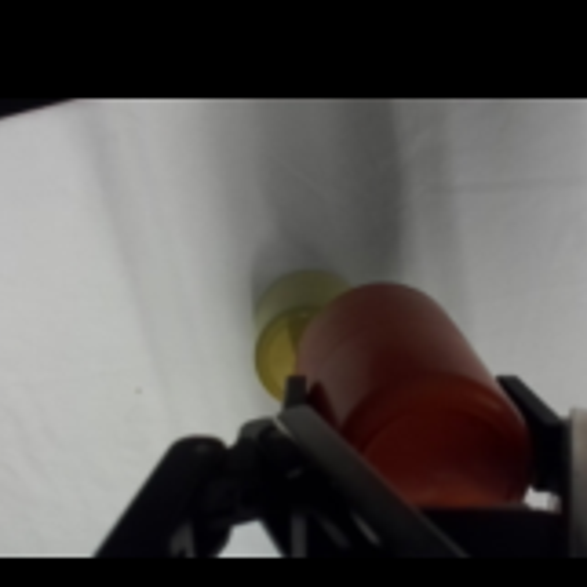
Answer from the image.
The camera is separated from the yellow cup @ 286,329 by 21.9 cm.
In camera coordinates, point 381,246 has a depth of 29.4 cm.
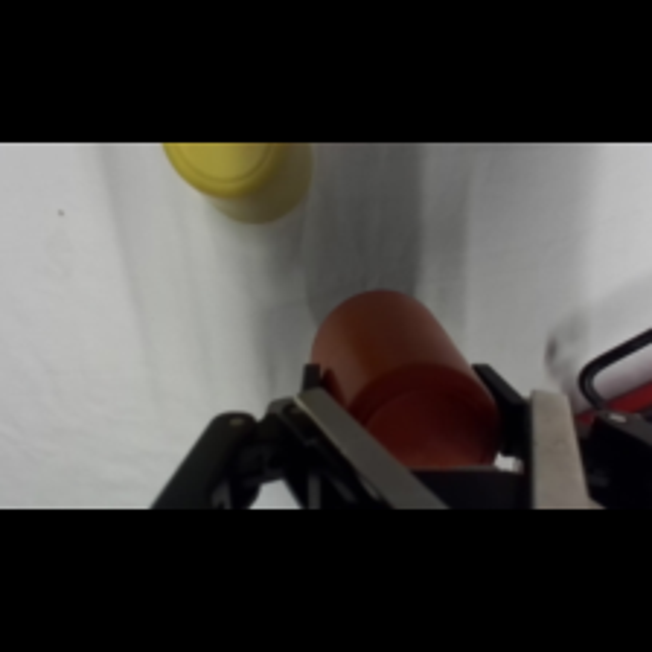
The camera is separated from point 292,266 by 24.4 cm.
In camera coordinates, the orange cup @ 406,385 has a depth of 11.1 cm.
